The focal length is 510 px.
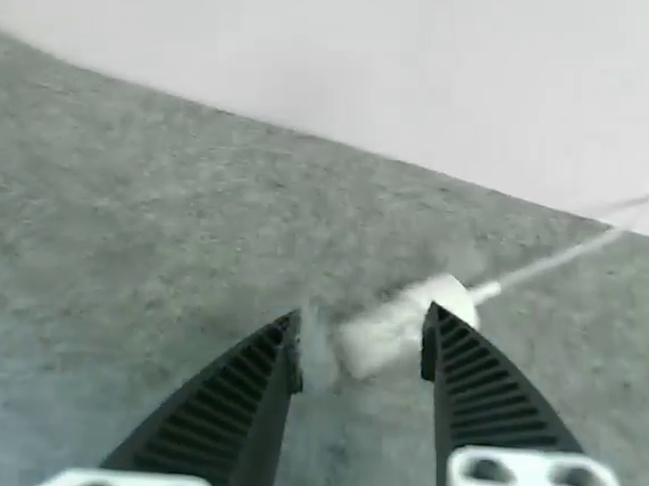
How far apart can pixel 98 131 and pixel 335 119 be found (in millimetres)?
106

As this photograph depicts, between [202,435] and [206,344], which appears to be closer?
[202,435]

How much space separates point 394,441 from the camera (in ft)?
0.439

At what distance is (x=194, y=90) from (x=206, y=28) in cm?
3.3

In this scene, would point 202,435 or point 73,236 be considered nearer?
point 202,435

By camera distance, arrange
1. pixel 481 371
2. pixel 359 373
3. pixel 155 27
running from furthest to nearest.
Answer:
pixel 155 27, pixel 359 373, pixel 481 371

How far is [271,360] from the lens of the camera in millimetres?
116

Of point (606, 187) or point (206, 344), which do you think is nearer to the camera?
point (206, 344)

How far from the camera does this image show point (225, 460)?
8.6 centimetres

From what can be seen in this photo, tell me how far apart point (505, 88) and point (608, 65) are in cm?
3.6

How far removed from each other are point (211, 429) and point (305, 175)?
5.31 inches

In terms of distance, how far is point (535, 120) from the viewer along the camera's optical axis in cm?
20.9

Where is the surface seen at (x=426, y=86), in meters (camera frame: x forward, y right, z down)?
(0.218, 0.043, -0.066)

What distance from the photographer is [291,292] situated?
0.167 meters

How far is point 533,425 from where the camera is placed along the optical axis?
0.088 metres

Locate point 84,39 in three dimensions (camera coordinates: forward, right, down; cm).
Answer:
(27.6, -12.7, -10.8)

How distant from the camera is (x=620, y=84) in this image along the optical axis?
189 mm

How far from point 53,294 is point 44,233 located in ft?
0.097

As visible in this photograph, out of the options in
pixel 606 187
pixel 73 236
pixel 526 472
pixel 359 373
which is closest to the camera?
pixel 526 472

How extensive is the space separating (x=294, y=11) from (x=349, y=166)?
70mm

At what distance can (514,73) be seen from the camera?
20.1cm

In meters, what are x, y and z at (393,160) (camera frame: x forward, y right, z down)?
(0.221, 0.030, -0.035)

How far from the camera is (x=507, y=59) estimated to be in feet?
0.653
